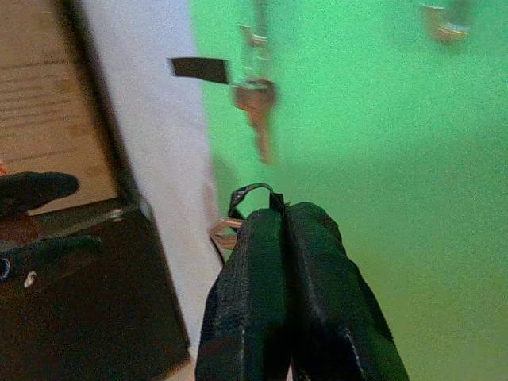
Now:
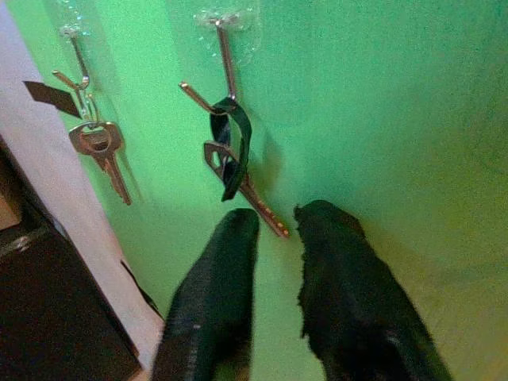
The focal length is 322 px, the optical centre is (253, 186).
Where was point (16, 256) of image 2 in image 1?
[108, 225]
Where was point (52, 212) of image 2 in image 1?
[143, 192]
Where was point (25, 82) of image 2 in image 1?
[170, 59]
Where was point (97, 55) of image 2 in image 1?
[281, 13]
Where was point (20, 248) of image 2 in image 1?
[113, 218]
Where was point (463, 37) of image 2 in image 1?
out of view
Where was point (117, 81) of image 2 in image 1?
[297, 36]
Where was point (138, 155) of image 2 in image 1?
[292, 114]
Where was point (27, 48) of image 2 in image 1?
[191, 21]
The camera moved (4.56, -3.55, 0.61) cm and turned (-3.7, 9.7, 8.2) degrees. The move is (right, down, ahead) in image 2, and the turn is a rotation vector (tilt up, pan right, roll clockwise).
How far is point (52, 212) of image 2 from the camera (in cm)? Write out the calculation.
Match in image 1: (143, 192)
Lens distortion: small
With the camera's turn undone = (143, 192) rotated by (3.7, -9.7, -8.2) degrees = (79, 192)
Shift in x = 79 - 52 = 27 px
Pixels from centre = 79 - 253 = -174 px
Depth = (focal length * move right - pixels from centre * move ahead) / shift = (322 * 4.56 - (-174) * 0.61) / 27 = (1468.32 - (-106.14)) / 27 = 1574.46 / 27 = 58.3 cm
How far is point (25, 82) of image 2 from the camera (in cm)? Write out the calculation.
Match in image 1: (170, 59)
Lens distortion: small
With the camera's turn undone = (170, 59) rotated by (3.7, -9.7, -8.2) degrees = (84, 43)
Shift in x = 84 - 25 = 59 px
Pixels from centre = 84 - 253 = -169 px
Depth = (focal length * move right - pixels from centre * move ahead) / shift = (322 * 4.56 - (-169) * 0.61) / 59 = (1468.32 - (-103.09)) / 59 = 1571.41 / 59 = 26.6 cm
